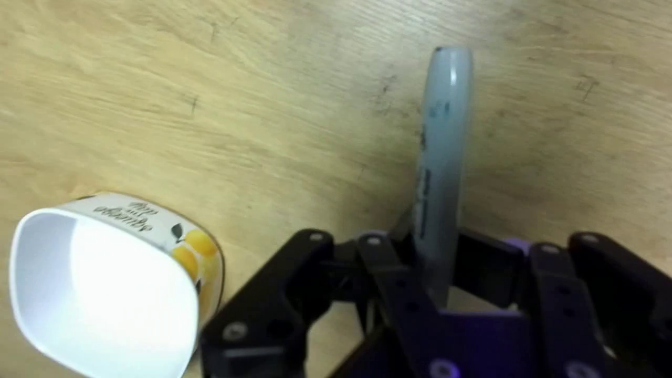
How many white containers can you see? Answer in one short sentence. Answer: There is one white container.
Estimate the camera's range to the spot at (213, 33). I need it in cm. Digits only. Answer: 30.4
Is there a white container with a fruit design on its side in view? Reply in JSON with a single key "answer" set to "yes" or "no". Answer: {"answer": "yes"}
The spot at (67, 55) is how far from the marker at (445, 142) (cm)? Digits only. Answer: 35.1
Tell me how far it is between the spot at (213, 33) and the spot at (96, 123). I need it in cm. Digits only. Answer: 14.3
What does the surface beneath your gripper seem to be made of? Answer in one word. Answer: Wood
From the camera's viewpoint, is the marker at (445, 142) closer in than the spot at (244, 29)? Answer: yep
